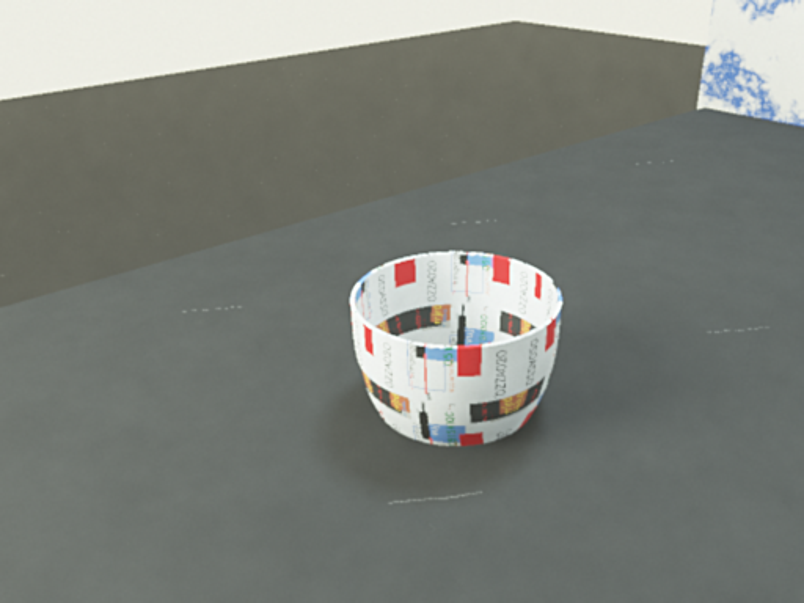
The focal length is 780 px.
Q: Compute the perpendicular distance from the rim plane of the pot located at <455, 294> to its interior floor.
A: about 0.068 m
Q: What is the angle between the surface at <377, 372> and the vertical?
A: about 5°
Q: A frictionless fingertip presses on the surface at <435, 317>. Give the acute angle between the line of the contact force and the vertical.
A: about 79°
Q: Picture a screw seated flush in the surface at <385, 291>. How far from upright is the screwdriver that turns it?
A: about 88°
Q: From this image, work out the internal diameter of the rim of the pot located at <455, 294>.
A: about 0.122 m
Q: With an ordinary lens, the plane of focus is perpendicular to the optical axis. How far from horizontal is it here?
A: about 63°
